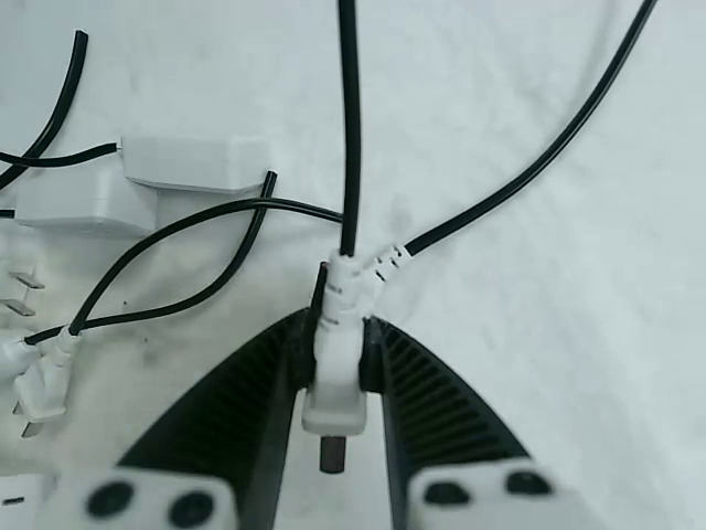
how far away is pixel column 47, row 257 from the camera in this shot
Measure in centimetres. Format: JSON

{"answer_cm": 22.4}

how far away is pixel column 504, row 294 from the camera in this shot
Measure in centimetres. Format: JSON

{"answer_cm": 17.8}

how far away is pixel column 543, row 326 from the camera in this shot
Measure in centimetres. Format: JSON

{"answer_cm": 17.3}

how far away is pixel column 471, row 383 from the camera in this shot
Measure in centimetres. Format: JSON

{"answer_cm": 17.7}

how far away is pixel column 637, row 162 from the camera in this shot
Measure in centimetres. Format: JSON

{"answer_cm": 17.2}

